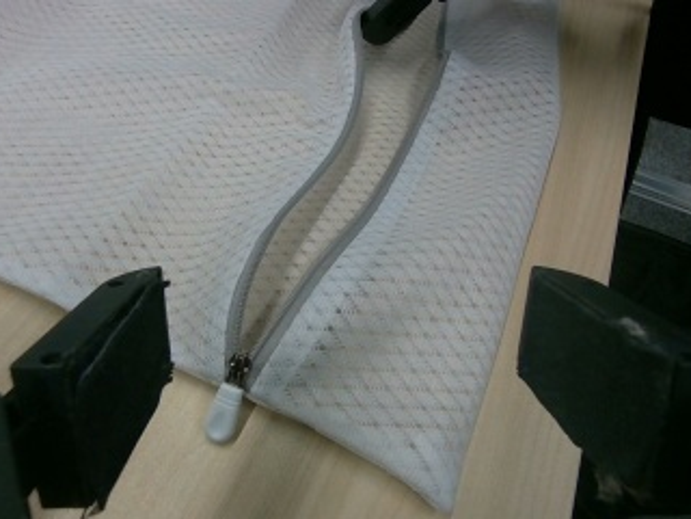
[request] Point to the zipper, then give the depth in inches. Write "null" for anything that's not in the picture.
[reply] (236, 370), 6 inches
